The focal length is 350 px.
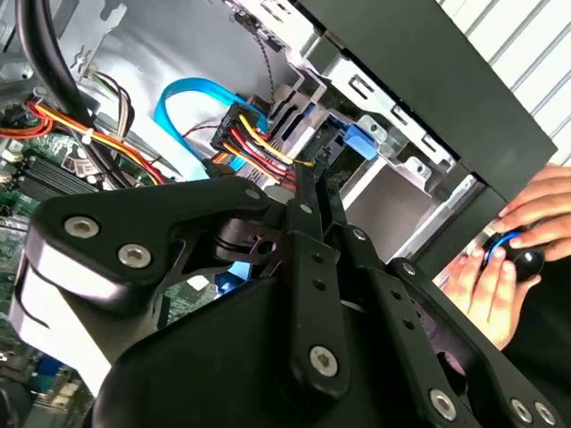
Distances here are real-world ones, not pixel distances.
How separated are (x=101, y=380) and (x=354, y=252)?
77 millimetres

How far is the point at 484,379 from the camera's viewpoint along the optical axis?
0.085 metres

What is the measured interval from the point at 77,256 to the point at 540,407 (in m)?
0.105

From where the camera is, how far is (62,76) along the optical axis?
18.3cm

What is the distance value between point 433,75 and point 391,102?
2.0cm

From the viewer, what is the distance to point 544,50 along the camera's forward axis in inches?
13.17

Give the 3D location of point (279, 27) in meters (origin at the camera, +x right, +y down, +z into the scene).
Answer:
(-0.002, -0.072, 0.136)

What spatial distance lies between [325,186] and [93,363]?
11.0 cm

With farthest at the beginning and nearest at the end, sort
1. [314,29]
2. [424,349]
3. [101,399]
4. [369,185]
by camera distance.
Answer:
[369,185] → [314,29] → [424,349] → [101,399]

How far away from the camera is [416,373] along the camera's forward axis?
69 mm

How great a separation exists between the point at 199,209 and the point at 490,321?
0.402 m

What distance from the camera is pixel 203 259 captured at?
0.350 feet

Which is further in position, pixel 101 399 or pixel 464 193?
pixel 464 193

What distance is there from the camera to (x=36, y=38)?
160 millimetres

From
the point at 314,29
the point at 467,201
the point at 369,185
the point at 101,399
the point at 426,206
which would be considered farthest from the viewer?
the point at 369,185

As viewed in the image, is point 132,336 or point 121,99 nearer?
point 132,336

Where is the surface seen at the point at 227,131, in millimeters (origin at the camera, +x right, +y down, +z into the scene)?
(-25, -36, 158)

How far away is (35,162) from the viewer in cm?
27.7

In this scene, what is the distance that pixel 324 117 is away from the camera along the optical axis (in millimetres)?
179

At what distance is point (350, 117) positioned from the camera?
0.176 m

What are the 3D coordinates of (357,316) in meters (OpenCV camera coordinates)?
(0.019, 0.027, 0.090)

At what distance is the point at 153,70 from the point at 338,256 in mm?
244
